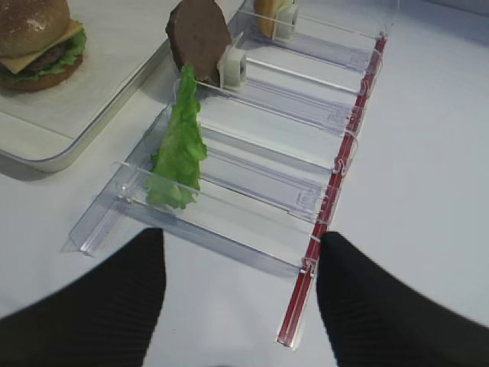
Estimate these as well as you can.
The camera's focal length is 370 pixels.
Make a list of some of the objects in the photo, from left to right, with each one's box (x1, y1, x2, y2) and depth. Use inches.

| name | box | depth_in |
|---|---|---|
| hamburger | [0, 0, 86, 92] | 14.0 |
| green lettuce leaf | [0, 31, 87, 83] | 15.6 |
| white tray | [0, 0, 179, 172] | 14.1 |
| burger bun | [0, 0, 70, 58] | 13.6 |
| brown patty | [25, 42, 67, 71] | 14.7 |
| green lettuce leaf | [147, 65, 207, 209] | 10.7 |
| brown patty | [166, 0, 232, 86] | 14.4 |

